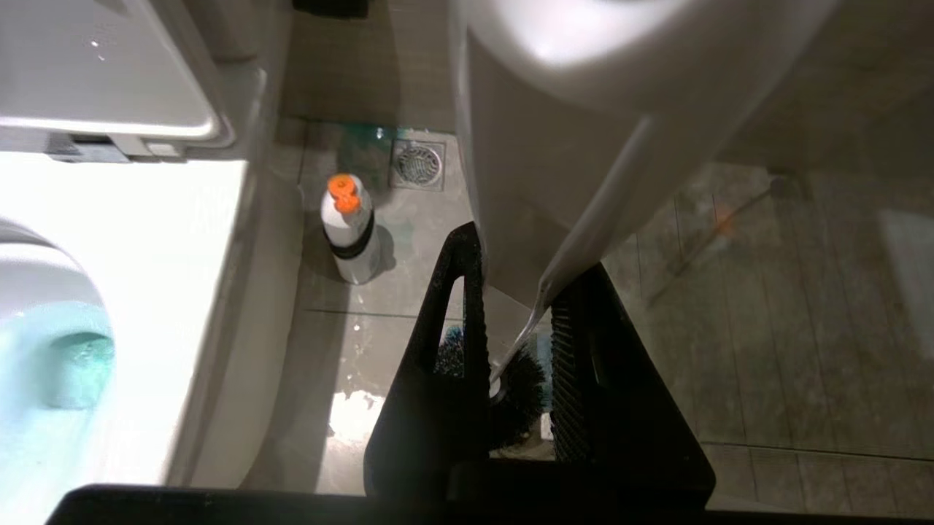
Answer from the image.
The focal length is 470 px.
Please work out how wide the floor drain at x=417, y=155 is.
9.4 cm.
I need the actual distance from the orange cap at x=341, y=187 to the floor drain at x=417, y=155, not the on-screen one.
34.6 cm.
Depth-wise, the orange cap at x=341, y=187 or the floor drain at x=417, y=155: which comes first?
The orange cap.
